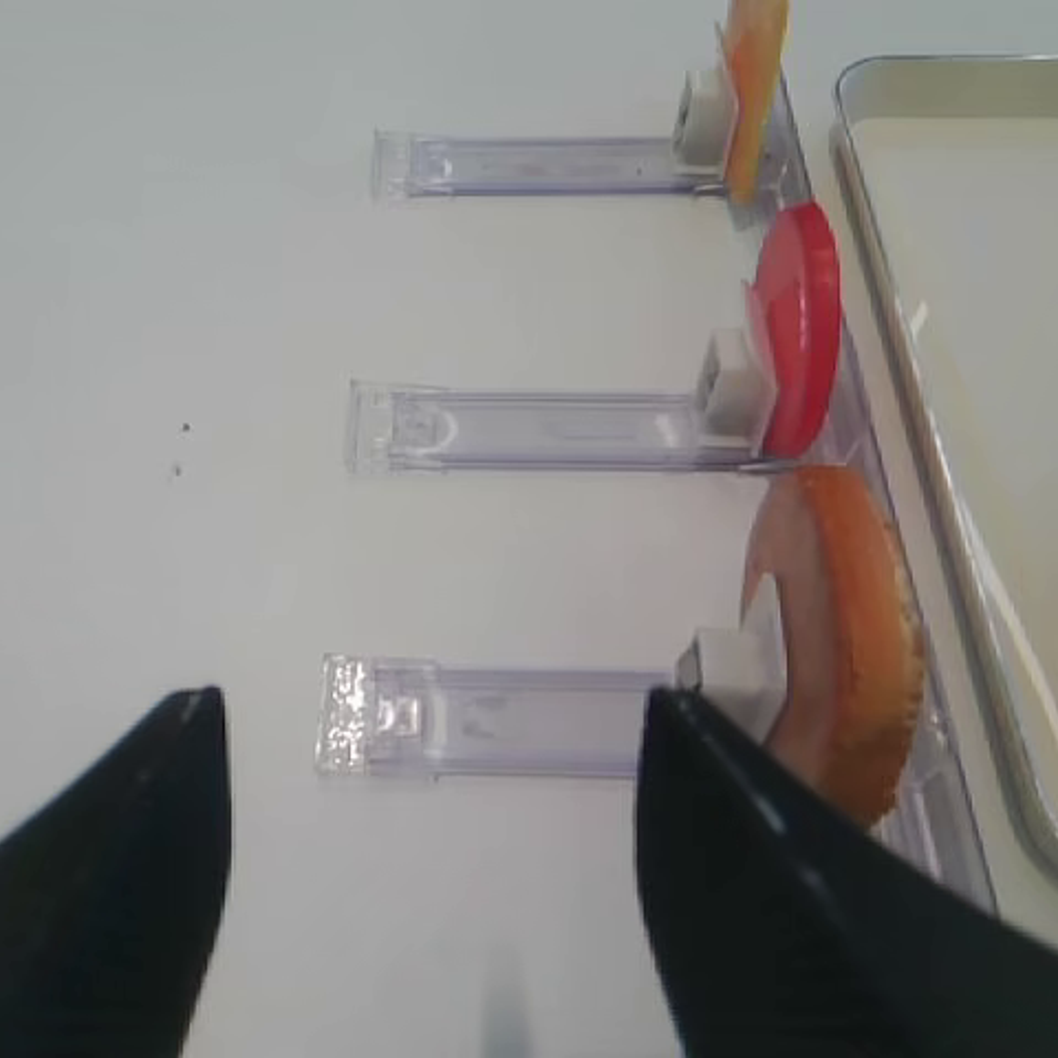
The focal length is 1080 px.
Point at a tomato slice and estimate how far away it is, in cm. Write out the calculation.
Pixel: (799, 331)
Opposite edges: (789, 207), (802, 453)
Size in the image = sqrt((802 - 789)^2 + (453 - 207)^2) = 246 px
True size: about 8.0 cm
Distance from the camera = focal length * true size / size in the image = 1080 * 8.0 / 246 = 35.1 cm
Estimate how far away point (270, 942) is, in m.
0.300
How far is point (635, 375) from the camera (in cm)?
41.3
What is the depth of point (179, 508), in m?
0.384
